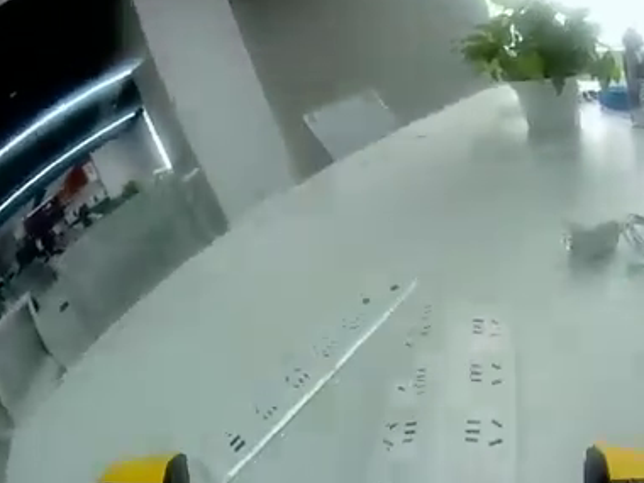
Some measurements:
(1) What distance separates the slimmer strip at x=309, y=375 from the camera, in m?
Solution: 0.304 meters.
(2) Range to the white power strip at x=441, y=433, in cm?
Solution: 18.0 centimeters.
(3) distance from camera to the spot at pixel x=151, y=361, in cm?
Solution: 43.4 centimeters.
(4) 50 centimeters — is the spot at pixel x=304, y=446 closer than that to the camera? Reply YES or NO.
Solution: YES.
